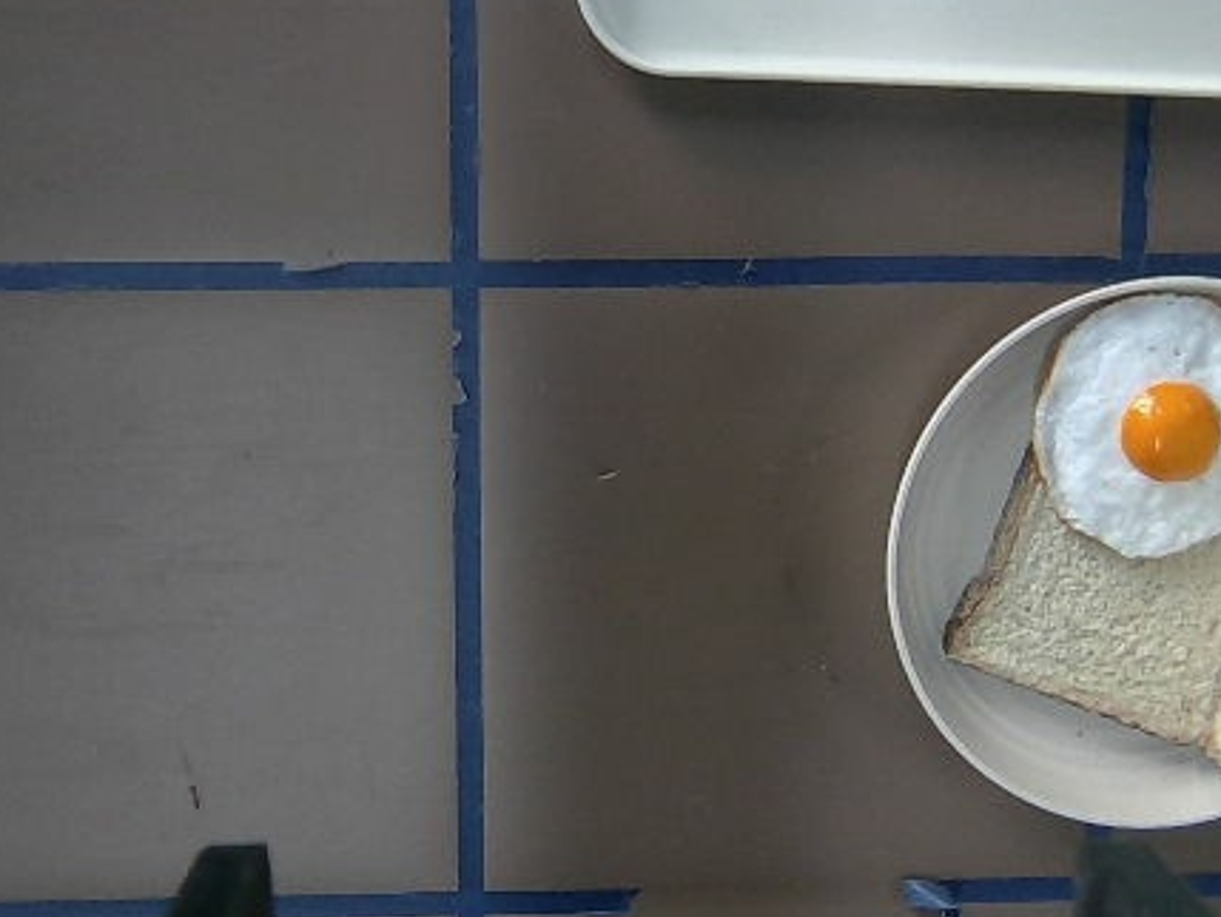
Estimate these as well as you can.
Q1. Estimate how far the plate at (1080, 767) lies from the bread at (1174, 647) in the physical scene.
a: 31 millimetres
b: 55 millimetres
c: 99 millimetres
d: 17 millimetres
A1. b

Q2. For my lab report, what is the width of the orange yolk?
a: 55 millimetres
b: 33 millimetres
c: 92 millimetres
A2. b

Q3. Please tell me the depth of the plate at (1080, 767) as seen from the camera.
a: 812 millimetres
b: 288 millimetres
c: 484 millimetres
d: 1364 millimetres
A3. c

